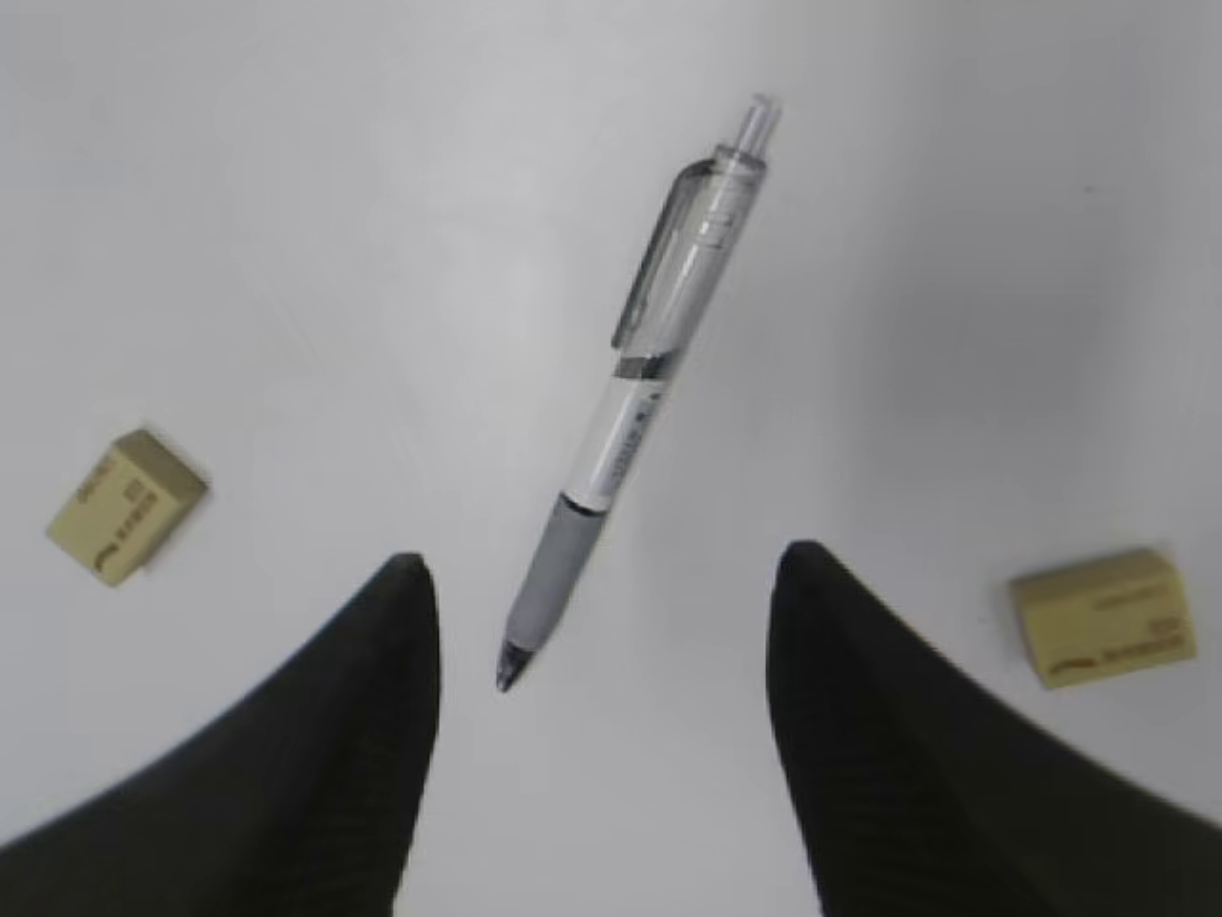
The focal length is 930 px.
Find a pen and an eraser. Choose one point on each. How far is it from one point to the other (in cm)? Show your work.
Pen: at (711, 199), depth ≈ 19.3 cm
Eraser: at (142, 488), depth ≈ 21.8 cm
Gap in the image plane ≈ 14.3 cm
Depth gap = 21.8 - 19.3 = 2.5 cm
Straight-line distance = √(gap in the image plane² + depth gap²) = √(14.3² + 2.5²) = 14.5 cm
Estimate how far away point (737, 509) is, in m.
0.21
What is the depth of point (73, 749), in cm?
25.2
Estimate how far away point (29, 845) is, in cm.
6.3
